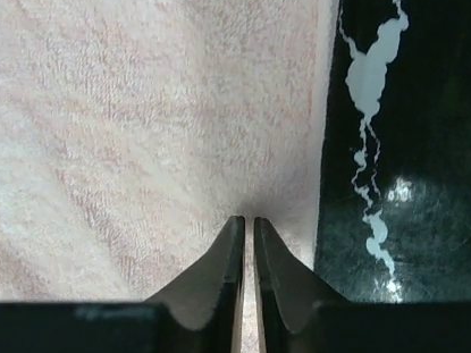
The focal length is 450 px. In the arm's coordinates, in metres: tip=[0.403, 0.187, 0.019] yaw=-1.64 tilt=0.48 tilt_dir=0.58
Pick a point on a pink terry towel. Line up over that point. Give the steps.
Pink terry towel: pixel (108, 58)
Where the gripper would land: (256, 212)
Offset right in the image ≈ -0.050 m
Offset up in the image ≈ 0.052 m
Image right, in the arm's axes = (cos(yaw), sin(yaw)) = (cos(-1.64), sin(-1.64)) = (-0.069, -0.998)
Image up, in the arm's axes = (-sin(yaw), cos(yaw)) = (0.998, -0.069)
Move = offset right * image right + offset up * image up = -0.050 * (-0.069, -0.998) + 0.052 * (0.998, -0.069) = (0.055, 0.046) m
Target = tip + move = (0.403, 0.187) + (0.055, 0.046) = (0.458, 0.233) m
Distance to move = sqrt(0.055^2 + 0.046^2) = 0.072 m
Already lined up (within 0.02 m)? 0.072 >= 0.02, so no
